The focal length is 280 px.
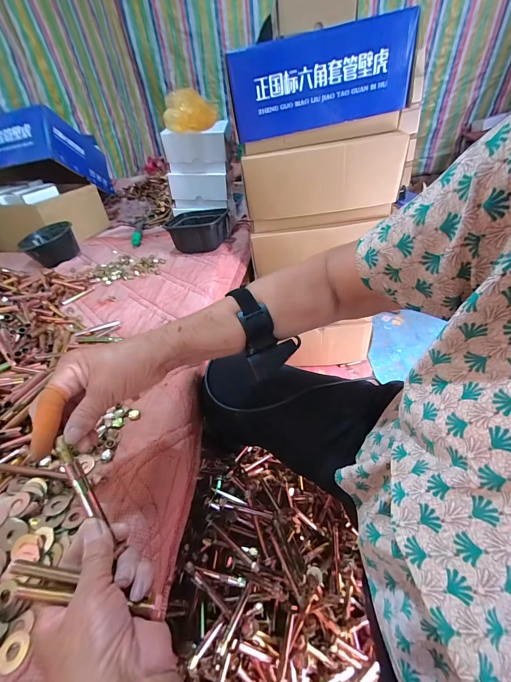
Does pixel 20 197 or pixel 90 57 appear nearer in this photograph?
pixel 20 197

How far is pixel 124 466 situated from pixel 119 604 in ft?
0.567

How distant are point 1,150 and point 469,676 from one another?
4.480 ft

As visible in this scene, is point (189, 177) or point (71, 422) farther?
point (189, 177)

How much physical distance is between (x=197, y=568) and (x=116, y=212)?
1.271 meters

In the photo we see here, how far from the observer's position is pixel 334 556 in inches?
21.29

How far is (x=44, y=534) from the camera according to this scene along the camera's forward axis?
11.46 inches

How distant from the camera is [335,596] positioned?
0.496 metres

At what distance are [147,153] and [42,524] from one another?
2419 mm

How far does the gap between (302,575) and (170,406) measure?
0.346 m

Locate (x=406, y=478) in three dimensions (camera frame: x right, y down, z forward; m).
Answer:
(0.136, 0.124, 0.256)

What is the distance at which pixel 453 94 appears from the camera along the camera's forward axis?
1942mm

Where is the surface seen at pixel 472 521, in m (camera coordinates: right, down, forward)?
(0.160, 0.132, 0.209)

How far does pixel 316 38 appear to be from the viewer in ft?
1.812

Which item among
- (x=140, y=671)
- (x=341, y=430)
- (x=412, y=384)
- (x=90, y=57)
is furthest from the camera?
(x=90, y=57)

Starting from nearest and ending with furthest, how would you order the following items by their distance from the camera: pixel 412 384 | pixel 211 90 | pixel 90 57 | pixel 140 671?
pixel 140 671 → pixel 412 384 → pixel 90 57 → pixel 211 90

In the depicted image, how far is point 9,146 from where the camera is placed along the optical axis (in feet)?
2.781

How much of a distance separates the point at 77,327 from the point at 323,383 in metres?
0.500

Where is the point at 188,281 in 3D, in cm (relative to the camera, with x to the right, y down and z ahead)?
(-16.4, -14.6, 69.6)

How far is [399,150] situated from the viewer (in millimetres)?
657

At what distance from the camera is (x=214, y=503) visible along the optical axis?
1.642 feet

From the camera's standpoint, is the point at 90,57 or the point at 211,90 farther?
the point at 211,90

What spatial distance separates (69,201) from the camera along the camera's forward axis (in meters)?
0.940
